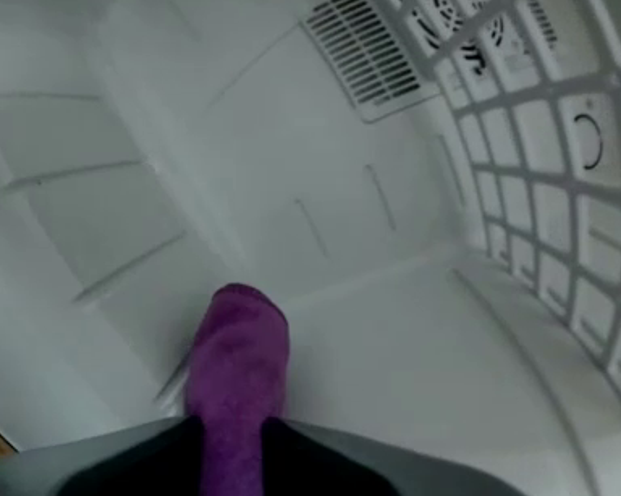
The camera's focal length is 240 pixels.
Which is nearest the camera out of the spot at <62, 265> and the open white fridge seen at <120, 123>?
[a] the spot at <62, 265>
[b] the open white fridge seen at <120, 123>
[a] the spot at <62, 265>
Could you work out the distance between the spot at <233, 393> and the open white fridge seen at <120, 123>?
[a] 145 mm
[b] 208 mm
[b] 208 mm
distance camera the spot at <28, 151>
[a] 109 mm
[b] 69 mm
[b] 69 mm
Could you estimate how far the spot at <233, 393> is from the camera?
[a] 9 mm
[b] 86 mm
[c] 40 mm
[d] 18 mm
[b] 86 mm
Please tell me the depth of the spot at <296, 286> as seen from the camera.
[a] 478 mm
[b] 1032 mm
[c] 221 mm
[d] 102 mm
[c] 221 mm
